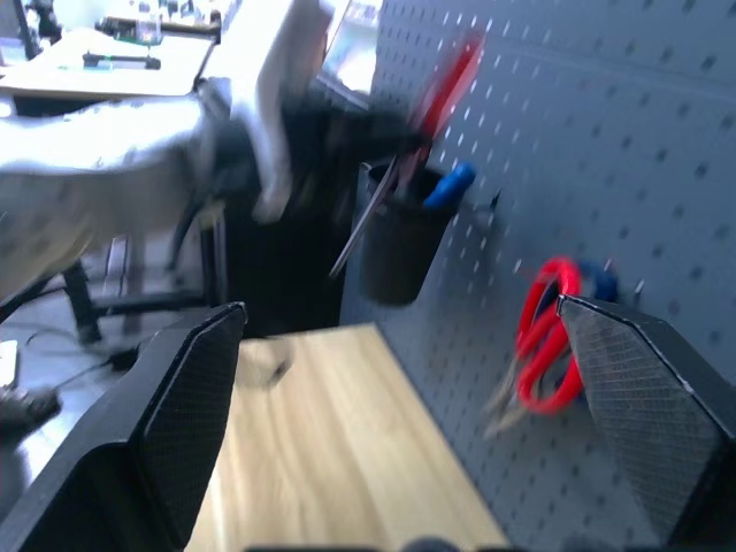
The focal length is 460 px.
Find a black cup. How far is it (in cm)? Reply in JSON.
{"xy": [405, 232], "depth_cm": 36.9}
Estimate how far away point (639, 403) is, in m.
0.077
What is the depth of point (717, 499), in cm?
6.3
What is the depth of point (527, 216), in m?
0.343
